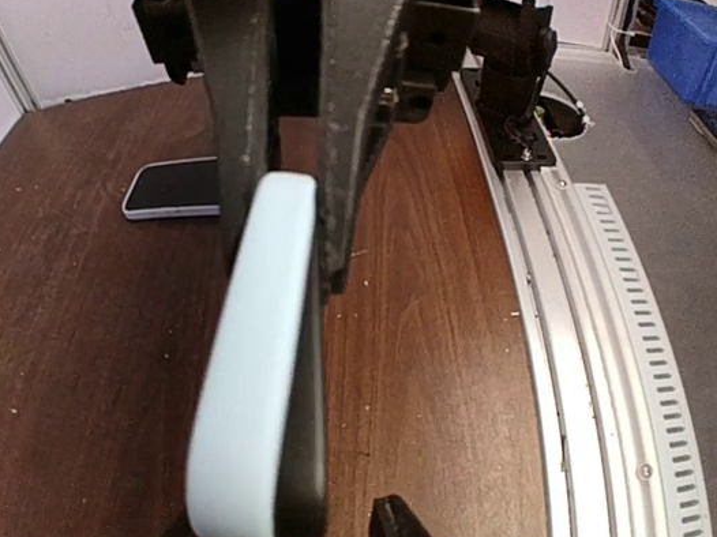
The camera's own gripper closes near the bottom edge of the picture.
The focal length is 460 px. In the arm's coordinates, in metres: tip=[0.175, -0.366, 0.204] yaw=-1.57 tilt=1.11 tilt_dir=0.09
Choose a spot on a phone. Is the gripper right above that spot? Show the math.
Phone: pixel (169, 190)
Going straight down, the gripper lands at: (297, 517)
Offset right in the picture ≈ -0.161 m
Offset up in the picture ≈ 0.335 m
Picture right, in the arm's axes = (cos(yaw), sin(yaw)) = (cos(-1.57), sin(-1.57)) = (0.001, -1.000)
Picture up, in the arm's axes = (-sin(yaw), cos(yaw)) = (1.000, 0.001)
Move = offset right × picture right + offset up × picture up = -0.161 × (0.001, -1.000) + 0.335 × (1.000, 0.001) = (0.335, 0.161) m
New position = tip + move = (0.175, -0.366) + (0.335, 0.161) = (0.510, -0.205) m
Distance to move = √(0.335² + 0.161²) = 0.372 m
Lined up (within 0.02 m)? 0.372 ≥ 0.02, so no
